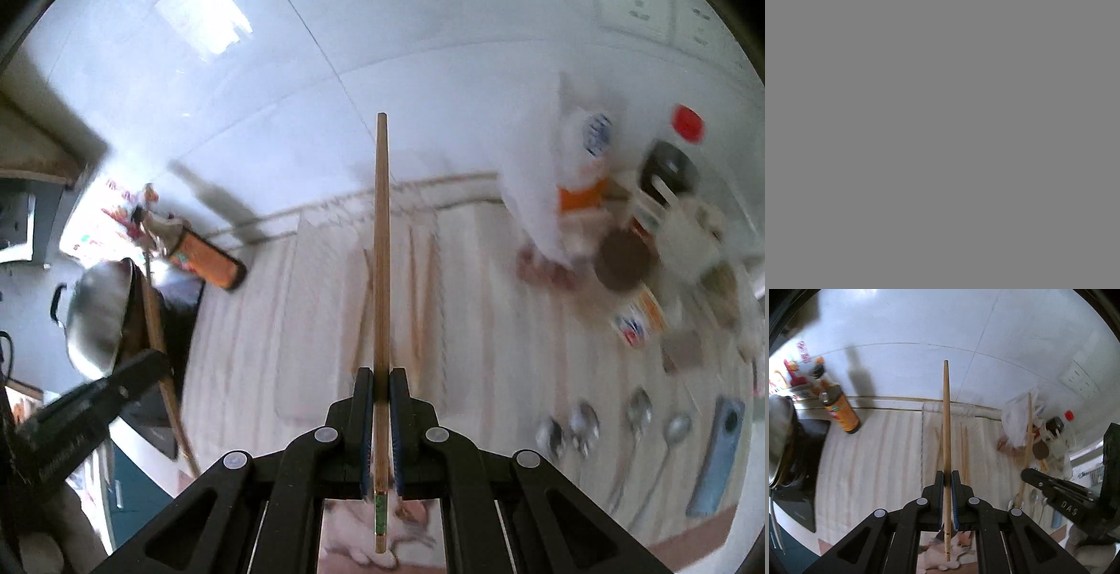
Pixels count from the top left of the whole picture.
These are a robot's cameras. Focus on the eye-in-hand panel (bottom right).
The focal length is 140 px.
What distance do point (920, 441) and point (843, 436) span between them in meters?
0.256

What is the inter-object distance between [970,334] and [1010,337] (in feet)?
0.269

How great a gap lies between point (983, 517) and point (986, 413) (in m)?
0.414

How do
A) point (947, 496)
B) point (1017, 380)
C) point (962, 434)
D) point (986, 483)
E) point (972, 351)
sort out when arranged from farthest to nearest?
point (962, 434) > point (986, 483) > point (1017, 380) > point (972, 351) > point (947, 496)

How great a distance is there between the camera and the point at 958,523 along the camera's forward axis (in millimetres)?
63

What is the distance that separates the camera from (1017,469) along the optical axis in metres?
0.395

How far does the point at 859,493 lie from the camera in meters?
0.280

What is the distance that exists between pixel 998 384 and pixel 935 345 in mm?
193

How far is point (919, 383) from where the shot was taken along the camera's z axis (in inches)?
13.33

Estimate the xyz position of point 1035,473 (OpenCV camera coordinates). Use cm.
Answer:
(11.7, 5.2, 13.7)

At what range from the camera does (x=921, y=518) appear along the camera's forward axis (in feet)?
0.211

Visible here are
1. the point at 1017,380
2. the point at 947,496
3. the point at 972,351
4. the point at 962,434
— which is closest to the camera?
the point at 947,496

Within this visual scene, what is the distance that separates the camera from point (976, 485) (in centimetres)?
35.0

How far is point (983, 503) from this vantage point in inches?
2.88

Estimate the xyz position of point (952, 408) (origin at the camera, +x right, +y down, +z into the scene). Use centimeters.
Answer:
(2.5, -7.3, 42.1)

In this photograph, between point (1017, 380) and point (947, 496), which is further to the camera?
point (1017, 380)

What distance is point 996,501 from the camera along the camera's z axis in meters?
0.335

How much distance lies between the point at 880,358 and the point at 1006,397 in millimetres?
354

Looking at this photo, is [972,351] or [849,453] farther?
[849,453]

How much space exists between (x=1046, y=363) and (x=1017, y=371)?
0.085 meters

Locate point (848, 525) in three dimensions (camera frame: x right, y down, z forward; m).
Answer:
(-0.262, 0.247, 0.225)

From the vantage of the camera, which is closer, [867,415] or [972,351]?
[972,351]

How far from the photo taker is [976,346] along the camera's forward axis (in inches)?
9.09
